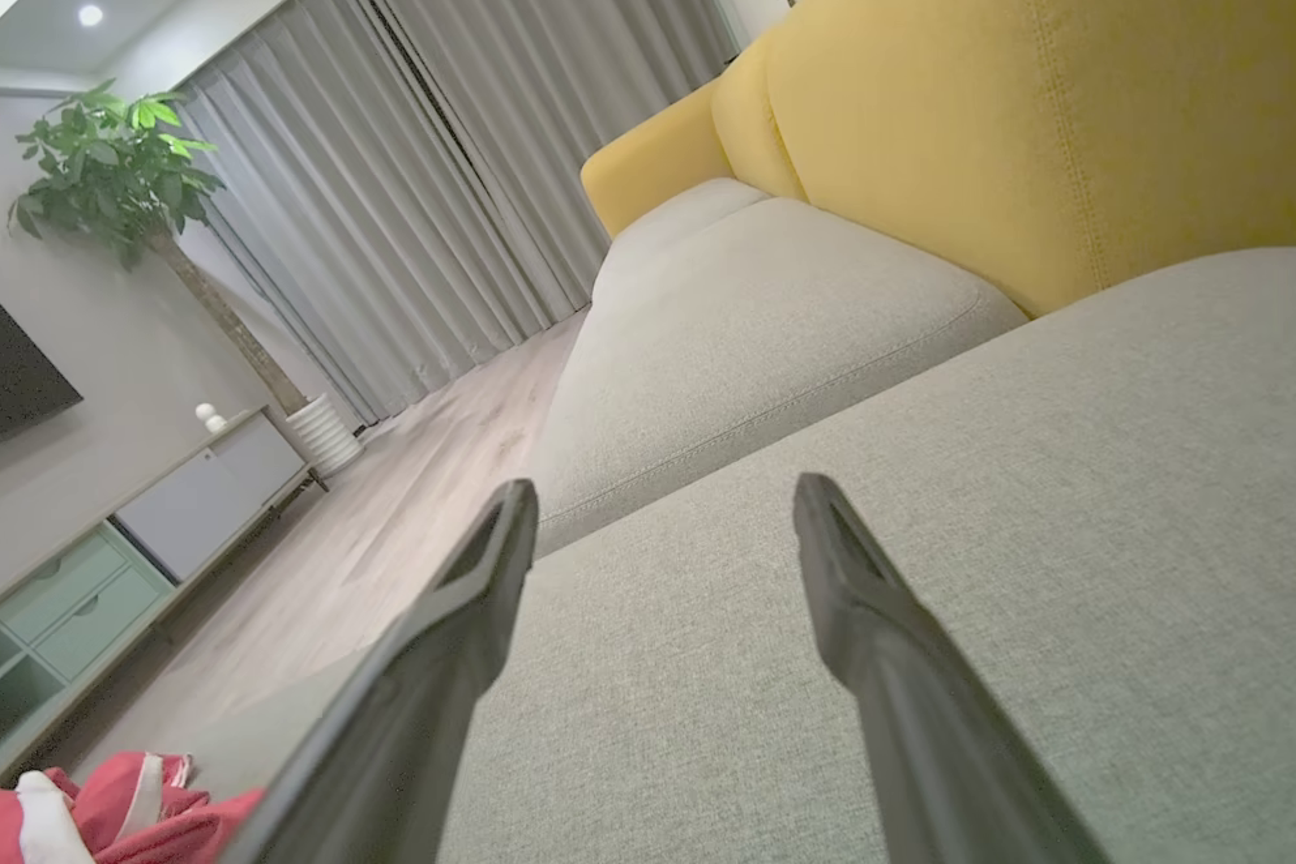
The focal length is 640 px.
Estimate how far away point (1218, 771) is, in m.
0.17
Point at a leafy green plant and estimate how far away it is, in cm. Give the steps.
Pixel: (107, 161)
Opposite edges: (21, 226), (185, 135)
Size in the image = sqrt((185 - 21)^2 + (226 - 135)^2) = 188 px
Real size: about 75.0 cm
Depth = focal length * real size / size in the image = 640 * 75.0 / 188 = 255.3 cm
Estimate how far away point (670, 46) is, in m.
3.18
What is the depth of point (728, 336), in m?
0.72
